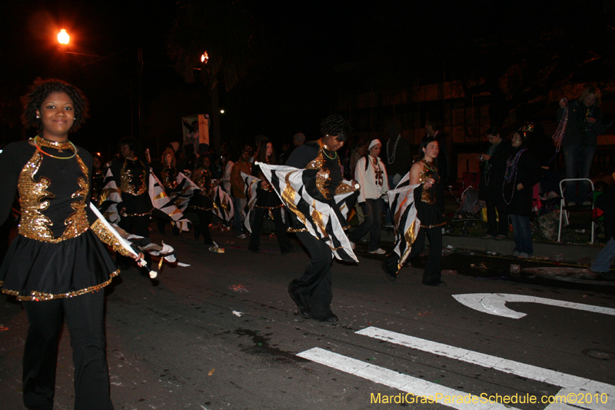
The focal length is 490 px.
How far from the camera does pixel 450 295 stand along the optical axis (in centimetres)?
607

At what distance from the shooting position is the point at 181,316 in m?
5.41

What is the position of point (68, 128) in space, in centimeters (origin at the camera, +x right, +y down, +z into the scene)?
(-149, -48, 307)

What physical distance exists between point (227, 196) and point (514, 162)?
656 cm

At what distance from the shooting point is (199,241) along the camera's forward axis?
11.0 m

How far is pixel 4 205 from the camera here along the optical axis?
2842 mm

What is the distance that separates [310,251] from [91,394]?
264 cm

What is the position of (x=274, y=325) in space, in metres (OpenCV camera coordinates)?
(-0.33, 1.23, 5.04)

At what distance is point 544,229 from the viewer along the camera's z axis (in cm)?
911

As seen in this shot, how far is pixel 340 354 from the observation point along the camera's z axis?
13.9 ft

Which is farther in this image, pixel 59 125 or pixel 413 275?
pixel 413 275

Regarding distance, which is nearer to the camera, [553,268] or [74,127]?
[74,127]

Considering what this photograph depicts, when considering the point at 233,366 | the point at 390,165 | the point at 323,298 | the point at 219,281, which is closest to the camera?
the point at 233,366

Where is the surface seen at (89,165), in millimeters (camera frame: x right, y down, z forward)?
(-1415, -255, 3197)

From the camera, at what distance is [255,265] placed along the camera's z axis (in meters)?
8.15

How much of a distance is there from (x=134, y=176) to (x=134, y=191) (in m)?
0.24

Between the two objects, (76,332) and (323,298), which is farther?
(323,298)

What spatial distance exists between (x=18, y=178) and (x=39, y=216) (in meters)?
0.25

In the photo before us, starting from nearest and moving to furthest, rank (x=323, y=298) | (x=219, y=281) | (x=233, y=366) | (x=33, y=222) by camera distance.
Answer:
(x=33, y=222) → (x=233, y=366) → (x=323, y=298) → (x=219, y=281)

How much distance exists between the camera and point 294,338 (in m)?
4.66

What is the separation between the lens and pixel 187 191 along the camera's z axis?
34.2ft

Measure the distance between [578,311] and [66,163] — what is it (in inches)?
207

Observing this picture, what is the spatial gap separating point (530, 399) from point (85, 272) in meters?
3.04
